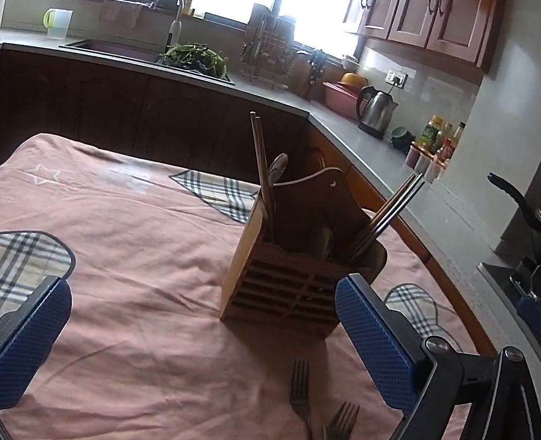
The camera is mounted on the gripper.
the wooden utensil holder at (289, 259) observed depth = 31.2 centimetres
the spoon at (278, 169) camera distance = 31.9 centimetres
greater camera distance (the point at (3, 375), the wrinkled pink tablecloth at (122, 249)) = The wrinkled pink tablecloth at (122, 249)
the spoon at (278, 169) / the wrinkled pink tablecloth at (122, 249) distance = 21.3 centimetres
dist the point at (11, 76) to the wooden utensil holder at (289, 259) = 141.7 centimetres
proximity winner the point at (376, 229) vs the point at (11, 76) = The point at (376, 229)
